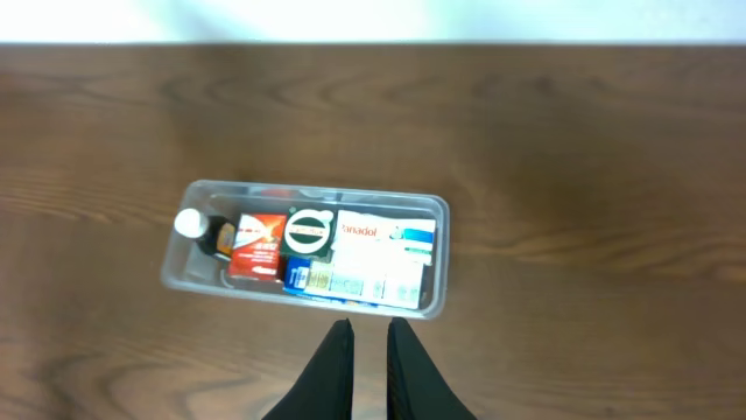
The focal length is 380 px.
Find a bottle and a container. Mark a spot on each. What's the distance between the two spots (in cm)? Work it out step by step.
Bottle: pixel (211, 229), depth ≈ 46.1 cm
Container: pixel (192, 272), depth ≈ 47.8 cm
Difference across the image ≈ 6.4 cm
Depth difference = 47.8 - 46.1 = 1.7 cm
Straight-line distance = √(difference across the image² + depth difference²) = √(6.4² + 1.7²) = 6.6 cm
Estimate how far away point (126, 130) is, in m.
0.640
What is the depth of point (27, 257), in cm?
57.7
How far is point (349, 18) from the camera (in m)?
0.596
